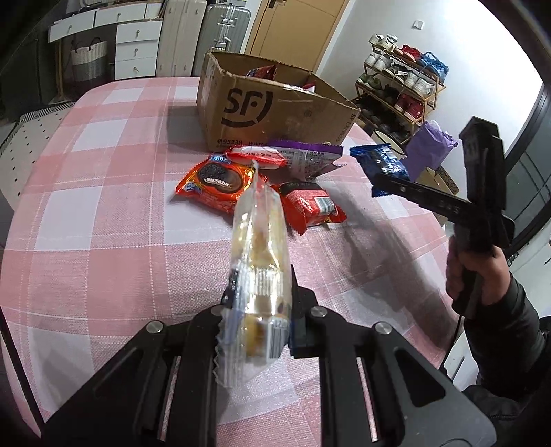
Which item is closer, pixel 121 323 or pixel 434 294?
pixel 121 323

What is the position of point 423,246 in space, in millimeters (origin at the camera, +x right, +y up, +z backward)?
(263, -52, -291)

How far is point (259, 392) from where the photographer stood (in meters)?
0.119

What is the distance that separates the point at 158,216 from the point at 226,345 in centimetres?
16.2

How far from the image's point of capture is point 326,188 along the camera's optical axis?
293 mm

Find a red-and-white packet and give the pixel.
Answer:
[258,156]

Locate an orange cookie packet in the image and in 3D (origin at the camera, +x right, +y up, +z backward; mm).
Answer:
[217, 182], at (-51, 33, -200)

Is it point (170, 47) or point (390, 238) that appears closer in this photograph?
point (390, 238)

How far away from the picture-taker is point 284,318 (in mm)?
75

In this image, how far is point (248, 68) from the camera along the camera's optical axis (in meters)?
0.306

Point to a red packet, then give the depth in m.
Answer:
[310, 207], 0.213 m

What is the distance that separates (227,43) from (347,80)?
4.914ft

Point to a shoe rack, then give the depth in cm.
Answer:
(402, 86), 119.0 cm

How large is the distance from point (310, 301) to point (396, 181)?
187mm

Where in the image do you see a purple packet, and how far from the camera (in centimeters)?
[303,154], 23.1 centimeters

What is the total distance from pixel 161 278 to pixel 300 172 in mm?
185

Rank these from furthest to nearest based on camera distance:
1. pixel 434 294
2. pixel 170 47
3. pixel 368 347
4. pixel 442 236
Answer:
pixel 170 47 → pixel 442 236 → pixel 434 294 → pixel 368 347

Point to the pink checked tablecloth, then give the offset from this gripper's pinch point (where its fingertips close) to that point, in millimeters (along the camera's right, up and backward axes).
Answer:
(86, 207), offset (-191, 44, -31)

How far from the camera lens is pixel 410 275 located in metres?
0.240

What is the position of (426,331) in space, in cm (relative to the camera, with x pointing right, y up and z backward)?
(20.4, -15.0, -18.9)

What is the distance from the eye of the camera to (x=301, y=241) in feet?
0.727

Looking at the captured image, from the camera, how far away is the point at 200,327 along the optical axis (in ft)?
0.227

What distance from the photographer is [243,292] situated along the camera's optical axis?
0.071 metres
